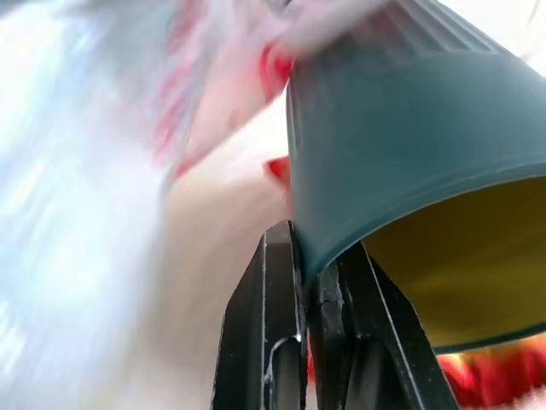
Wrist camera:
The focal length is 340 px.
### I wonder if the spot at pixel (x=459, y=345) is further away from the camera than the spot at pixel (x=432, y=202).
Yep

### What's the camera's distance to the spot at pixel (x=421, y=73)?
Around 2.9 inches

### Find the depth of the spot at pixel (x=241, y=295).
Around 2.5 inches

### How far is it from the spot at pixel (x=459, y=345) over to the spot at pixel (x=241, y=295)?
Around 3.1 inches

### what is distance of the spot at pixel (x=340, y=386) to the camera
Around 2.5 inches

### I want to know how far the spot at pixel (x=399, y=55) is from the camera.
Around 3.1 inches

